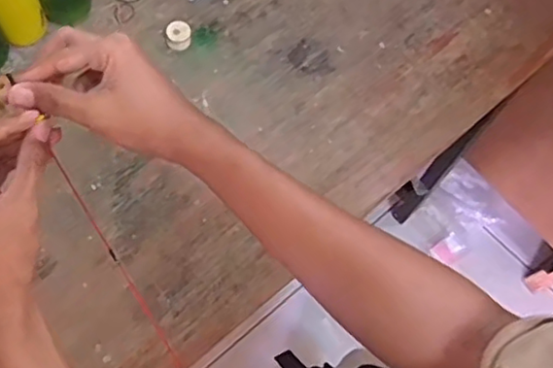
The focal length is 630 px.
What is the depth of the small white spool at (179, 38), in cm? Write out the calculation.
Edges: (178, 20), (178, 52)
Real size: about 4.0 cm
Size in pixels = 52 - 20 = 32 px
Depth = focal length * real size / size in pixels = 630 * 4.0 / 32 = 78.8 cm
